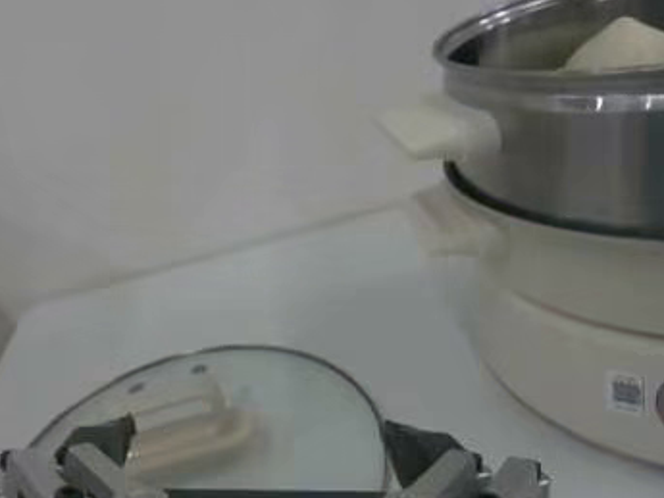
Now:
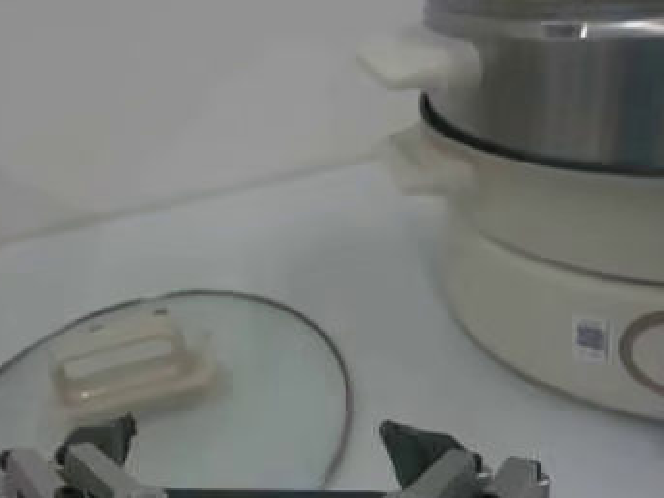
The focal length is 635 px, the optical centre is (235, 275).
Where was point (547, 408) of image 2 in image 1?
[589, 463]
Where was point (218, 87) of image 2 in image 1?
[249, 143]
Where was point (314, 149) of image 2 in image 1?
[345, 197]
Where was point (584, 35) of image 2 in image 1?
[599, 107]
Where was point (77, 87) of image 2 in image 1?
[114, 149]
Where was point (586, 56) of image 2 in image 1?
[602, 127]
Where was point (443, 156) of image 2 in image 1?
[470, 217]
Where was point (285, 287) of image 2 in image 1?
[321, 339]
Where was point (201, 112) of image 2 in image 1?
[233, 167]
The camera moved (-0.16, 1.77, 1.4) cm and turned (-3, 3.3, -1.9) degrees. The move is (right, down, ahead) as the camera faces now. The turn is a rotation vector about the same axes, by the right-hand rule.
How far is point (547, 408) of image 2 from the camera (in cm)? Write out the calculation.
In image 1: (589, 463)
Lens distortion: small
With the camera's turn undone = (589, 463) rotated by (3, -3.3, 1.9) degrees = (532, 433)
Parallax in y = 433 - 408 = 25 px
Pixels from centre = 433 - 275 = 158 px
Depth = (focal length × move down - pixels from centre × move ahead) / parallax = (635 × 1.77 - 158 × 1.4) / 25 = (1123.95 - 221.2) / 25 = 902.75 / 25 = 36.1 cm
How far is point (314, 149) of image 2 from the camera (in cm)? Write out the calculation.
In image 1: (345, 197)
Lens distortion: small
With the camera's turn undone = (345, 197) rotated by (3, -3.3, 1.9) degrees = (311, 167)
Parallax in y = 167 - 149 = 18 px
Pixels from centre = 167 - 275 = -108 px
Depth = (focal length × move down - pixels from centre × move ahead) / parallax = (635 × 1.77 - (-108) × 1.4) / 18 = (1123.95 - (-151.2)) / 18 = 1275.15 / 18 = 70.8 cm
